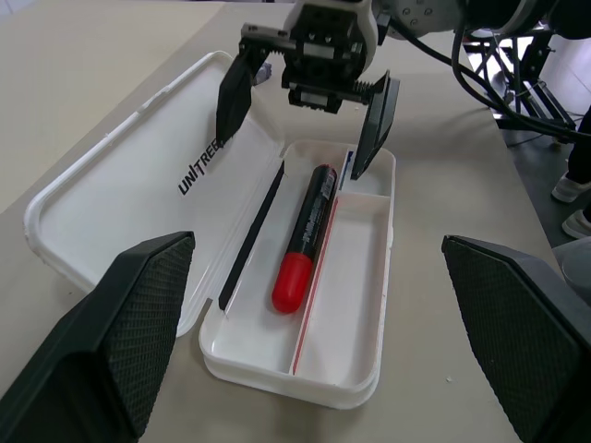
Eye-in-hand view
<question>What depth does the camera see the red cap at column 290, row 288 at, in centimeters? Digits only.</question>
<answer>20.3</answer>
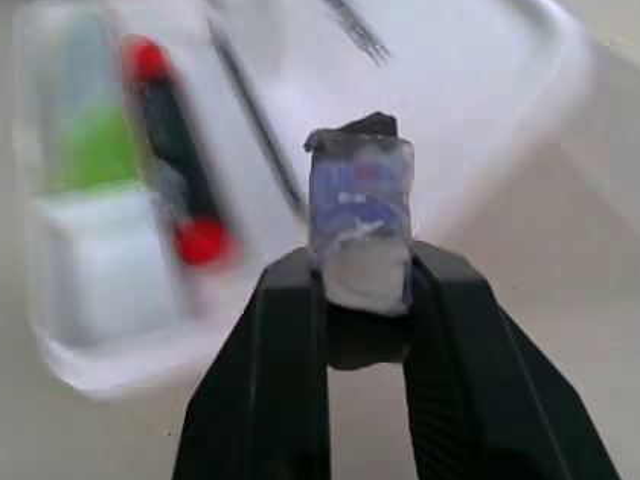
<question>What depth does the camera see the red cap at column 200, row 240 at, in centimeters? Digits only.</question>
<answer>19.8</answer>
